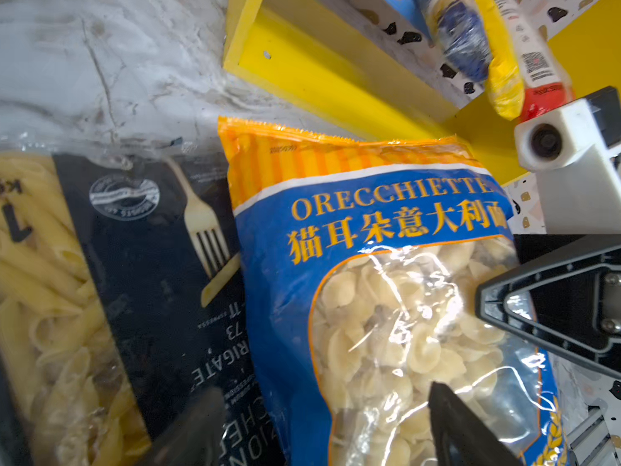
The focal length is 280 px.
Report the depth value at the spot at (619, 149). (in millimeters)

151mm.

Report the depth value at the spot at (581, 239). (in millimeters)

141mm.

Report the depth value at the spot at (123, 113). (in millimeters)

228mm.

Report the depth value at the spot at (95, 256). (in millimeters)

139mm.

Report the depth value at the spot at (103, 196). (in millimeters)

150mm.

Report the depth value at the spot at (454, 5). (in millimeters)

211mm.

